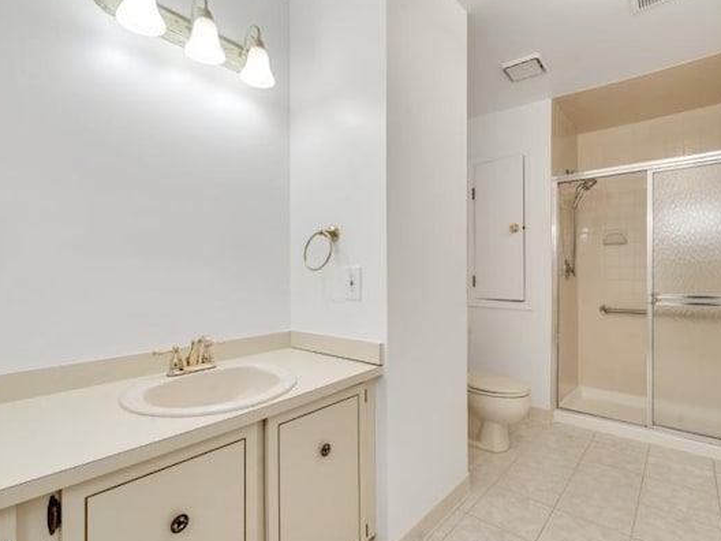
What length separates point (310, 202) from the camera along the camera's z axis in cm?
164

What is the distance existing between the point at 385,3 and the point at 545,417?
107 inches

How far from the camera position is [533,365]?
267cm

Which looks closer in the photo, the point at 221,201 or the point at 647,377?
the point at 221,201

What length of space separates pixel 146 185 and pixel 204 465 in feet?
3.06

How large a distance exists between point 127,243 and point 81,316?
259 millimetres

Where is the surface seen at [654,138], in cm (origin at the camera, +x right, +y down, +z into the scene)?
(233, -104, 284)

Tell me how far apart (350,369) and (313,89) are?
1190mm

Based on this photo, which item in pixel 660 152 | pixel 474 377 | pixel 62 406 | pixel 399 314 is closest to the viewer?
pixel 62 406

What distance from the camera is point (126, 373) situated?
4.08 ft

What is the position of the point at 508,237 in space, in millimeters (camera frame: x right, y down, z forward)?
(1130, -254, 2774)

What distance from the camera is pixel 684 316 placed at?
244 cm

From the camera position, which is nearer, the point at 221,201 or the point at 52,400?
the point at 52,400

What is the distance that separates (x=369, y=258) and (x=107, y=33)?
1.12 metres

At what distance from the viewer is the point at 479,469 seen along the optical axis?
2.01 metres

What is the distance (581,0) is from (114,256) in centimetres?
222

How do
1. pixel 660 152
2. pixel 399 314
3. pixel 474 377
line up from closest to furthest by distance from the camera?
pixel 399 314 < pixel 474 377 < pixel 660 152

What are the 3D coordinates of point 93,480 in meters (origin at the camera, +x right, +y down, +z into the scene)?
(-0.52, 0.41, 0.75)

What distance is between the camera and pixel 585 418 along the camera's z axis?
2519mm

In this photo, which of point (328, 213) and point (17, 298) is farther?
point (328, 213)

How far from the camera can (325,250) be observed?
1.59 metres

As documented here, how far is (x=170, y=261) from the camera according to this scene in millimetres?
1366

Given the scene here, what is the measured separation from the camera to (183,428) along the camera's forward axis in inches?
34.2
